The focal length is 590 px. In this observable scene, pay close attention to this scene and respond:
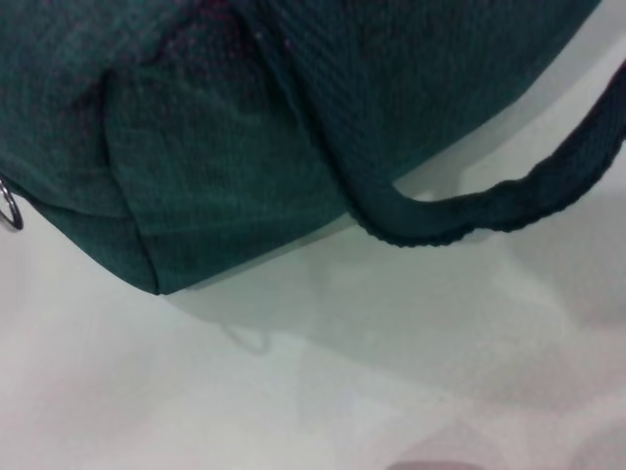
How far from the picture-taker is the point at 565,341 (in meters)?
0.229

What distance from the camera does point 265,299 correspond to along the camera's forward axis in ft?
0.819

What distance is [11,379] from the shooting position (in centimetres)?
25.7

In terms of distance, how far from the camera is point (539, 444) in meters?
0.221

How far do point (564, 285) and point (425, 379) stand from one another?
0.066 meters

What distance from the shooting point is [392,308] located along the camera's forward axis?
9.48 inches

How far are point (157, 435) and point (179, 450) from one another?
1.1 centimetres

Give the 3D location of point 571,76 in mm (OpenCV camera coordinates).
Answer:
(109, -69, 258)

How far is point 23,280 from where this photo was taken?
269mm

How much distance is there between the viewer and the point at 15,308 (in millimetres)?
266

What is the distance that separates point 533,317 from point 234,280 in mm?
122

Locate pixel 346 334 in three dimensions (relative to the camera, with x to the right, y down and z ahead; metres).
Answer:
(0.011, 0.040, 0.241)

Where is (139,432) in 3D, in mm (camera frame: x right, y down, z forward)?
(-74, 80, 244)

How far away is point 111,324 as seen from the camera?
0.257 m

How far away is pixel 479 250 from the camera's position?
0.796 ft

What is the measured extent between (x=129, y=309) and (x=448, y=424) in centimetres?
14.0

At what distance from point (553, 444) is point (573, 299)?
55 mm

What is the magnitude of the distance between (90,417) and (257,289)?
0.285 feet
